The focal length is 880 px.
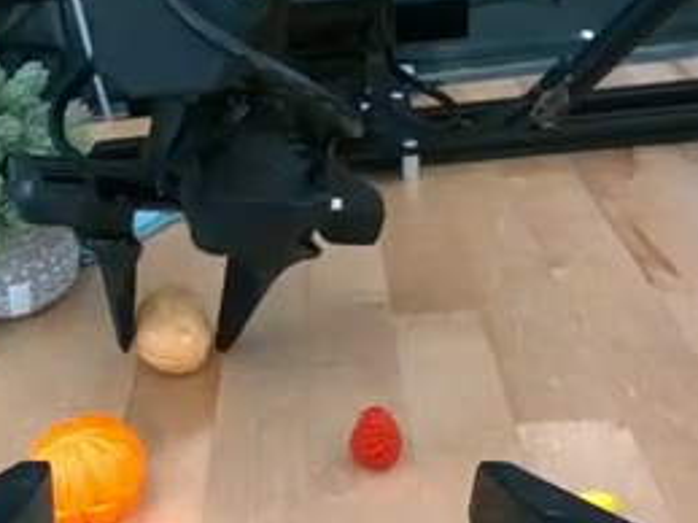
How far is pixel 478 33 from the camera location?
94.1 cm

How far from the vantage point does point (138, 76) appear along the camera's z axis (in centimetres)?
34.5

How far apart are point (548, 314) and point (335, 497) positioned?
0.579 feet

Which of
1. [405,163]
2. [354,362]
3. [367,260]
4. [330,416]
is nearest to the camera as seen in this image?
[330,416]

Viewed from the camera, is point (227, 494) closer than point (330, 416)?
Yes

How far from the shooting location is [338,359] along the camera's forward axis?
18.18 inches

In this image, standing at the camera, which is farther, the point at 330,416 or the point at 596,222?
the point at 596,222

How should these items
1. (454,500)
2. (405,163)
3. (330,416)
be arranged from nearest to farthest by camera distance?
(454,500) → (330,416) → (405,163)

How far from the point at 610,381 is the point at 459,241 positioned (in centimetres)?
16.1

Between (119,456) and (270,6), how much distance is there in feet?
0.637

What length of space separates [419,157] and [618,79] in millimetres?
188

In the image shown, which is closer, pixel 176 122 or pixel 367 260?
pixel 176 122

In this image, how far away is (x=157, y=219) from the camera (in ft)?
1.996

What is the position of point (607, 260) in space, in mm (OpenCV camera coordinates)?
(145, 1, 539)

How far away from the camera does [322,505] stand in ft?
1.200

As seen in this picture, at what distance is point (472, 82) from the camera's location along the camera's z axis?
764 mm

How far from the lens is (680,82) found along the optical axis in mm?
726

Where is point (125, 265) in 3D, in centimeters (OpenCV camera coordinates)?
(-10.8, 0.2, 41.1)

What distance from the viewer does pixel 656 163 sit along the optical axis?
65.3cm

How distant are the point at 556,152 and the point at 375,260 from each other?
0.194 meters

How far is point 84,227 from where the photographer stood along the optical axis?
388 millimetres

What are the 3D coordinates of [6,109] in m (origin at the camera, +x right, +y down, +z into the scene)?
(-0.195, -0.088, 0.481)

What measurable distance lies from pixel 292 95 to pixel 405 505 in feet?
0.597
